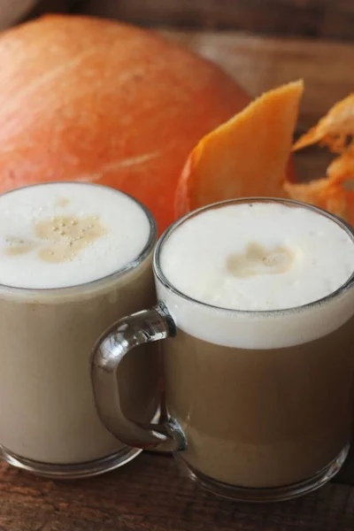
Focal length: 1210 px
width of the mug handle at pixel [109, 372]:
0.041 m.
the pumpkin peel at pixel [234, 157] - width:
0.048 m.
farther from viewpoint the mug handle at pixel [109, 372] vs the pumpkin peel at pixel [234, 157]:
The pumpkin peel.
